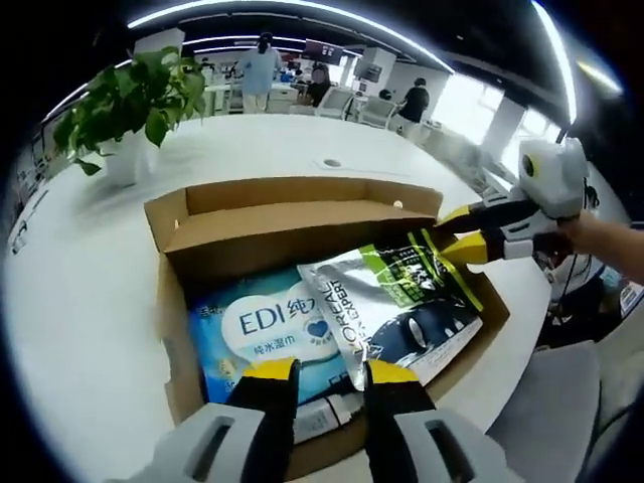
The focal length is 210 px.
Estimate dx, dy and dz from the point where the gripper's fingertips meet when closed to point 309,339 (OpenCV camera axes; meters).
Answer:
(-0.015, 0.010, 0.031)

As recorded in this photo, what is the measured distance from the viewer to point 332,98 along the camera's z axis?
1.84 meters

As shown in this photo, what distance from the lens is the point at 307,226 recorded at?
6.56 inches

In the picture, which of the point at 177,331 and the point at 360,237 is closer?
the point at 177,331

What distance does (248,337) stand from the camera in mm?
148

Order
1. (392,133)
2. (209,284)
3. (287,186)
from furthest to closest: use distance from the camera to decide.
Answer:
(392,133)
(287,186)
(209,284)

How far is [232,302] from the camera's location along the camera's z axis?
16.5cm

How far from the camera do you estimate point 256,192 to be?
0.27m

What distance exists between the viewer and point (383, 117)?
8.485 ft

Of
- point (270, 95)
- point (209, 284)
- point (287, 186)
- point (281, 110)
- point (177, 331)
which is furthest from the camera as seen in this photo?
point (281, 110)

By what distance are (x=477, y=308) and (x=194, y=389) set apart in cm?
25.6

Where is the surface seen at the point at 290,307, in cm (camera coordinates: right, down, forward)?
(-3.4, 3.8, 16.9)

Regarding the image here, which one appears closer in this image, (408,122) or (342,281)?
(342,281)

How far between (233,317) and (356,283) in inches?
4.24

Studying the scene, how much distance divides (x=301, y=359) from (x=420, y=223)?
0.643 ft

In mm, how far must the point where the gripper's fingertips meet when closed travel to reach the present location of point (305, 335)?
38

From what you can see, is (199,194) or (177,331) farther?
(199,194)

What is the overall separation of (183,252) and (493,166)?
4793 millimetres

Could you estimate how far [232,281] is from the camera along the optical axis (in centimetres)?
17.0

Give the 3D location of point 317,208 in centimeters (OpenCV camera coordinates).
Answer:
(-1.8, -6.4, 25.4)

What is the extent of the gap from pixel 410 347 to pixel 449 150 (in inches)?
193.03

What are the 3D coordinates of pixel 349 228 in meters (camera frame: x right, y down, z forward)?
(0.016, -0.029, 0.189)

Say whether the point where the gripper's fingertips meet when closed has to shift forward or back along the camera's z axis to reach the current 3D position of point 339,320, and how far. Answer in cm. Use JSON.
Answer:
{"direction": "forward", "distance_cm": 3.1}

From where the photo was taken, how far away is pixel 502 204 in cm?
17.5

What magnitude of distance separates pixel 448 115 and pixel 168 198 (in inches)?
209.50

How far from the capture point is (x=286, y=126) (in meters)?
0.65

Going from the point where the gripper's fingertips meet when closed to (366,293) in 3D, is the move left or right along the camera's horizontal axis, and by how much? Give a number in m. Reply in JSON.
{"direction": "right", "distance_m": 0.032}
